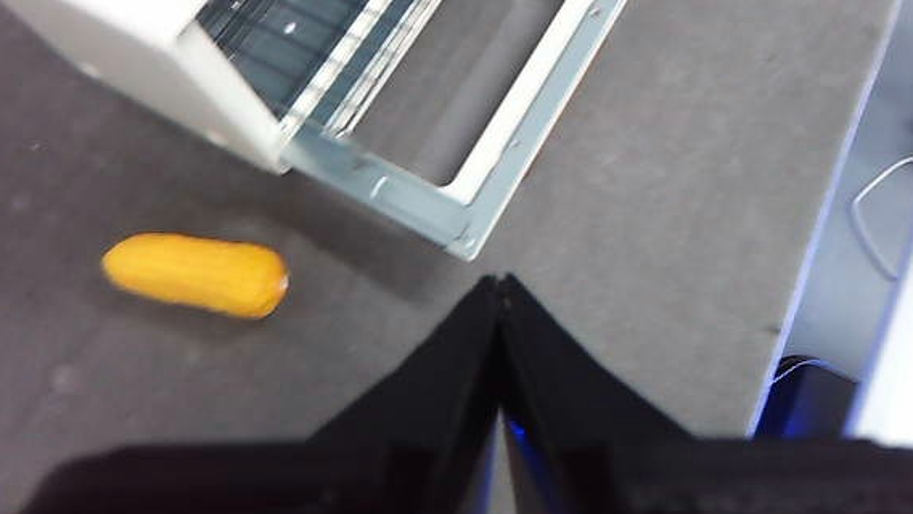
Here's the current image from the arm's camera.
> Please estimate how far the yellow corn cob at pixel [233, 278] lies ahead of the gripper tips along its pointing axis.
The forward distance from the fingertips along the approach axis to the yellow corn cob at pixel [233, 278] is 318 mm.
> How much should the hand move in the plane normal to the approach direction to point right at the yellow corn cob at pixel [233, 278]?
To line the gripper up with the yellow corn cob at pixel [233, 278] in its own frame, it should move 175 mm left and 176 mm down.
